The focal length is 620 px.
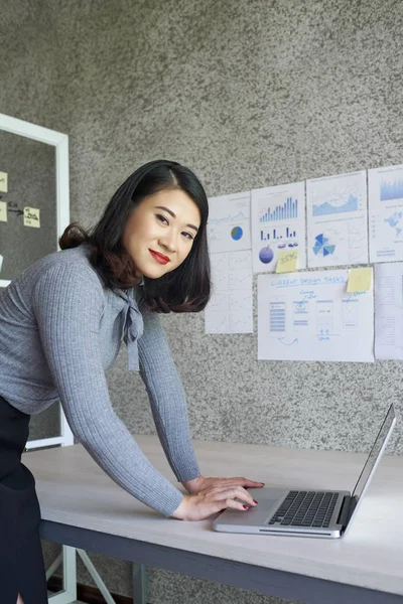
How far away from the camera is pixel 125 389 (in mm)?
2266

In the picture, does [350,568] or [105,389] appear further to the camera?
[105,389]

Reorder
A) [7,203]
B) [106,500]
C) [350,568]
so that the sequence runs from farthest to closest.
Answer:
[7,203], [106,500], [350,568]

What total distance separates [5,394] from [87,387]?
0.68 ft

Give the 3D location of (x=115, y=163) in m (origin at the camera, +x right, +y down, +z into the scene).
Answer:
(-0.32, -0.52, 2.30)

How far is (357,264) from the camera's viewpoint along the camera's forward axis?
174 centimetres

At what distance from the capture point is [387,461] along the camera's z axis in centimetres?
157

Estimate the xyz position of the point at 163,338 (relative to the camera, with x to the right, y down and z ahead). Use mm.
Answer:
(-86, 84, 1413)

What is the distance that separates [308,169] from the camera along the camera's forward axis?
5.99ft

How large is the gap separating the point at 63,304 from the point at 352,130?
1.10 metres

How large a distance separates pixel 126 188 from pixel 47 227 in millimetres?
1244

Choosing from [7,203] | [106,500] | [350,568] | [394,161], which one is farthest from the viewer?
[7,203]

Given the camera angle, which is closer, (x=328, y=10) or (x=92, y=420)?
(x=92, y=420)

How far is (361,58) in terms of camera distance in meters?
1.74

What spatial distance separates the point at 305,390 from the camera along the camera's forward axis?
1.82m

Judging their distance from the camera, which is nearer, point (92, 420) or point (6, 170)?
point (92, 420)

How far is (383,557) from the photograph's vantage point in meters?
0.83

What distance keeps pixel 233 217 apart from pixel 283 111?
0.36m

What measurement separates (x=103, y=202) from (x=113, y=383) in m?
0.68

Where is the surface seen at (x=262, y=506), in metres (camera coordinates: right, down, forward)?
(0.11, 0.36, 1.09)

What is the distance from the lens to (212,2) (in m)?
2.04

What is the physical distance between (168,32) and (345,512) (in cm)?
175

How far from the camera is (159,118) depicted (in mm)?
2176
